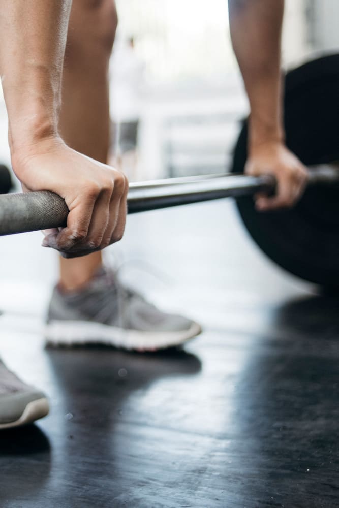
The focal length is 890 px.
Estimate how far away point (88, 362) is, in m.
1.393
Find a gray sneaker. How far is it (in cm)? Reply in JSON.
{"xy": [113, 317], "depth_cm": 147.4}
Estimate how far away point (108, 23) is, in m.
1.461
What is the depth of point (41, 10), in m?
0.944
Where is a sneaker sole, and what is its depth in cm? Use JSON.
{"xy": [115, 335], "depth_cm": 146.0}
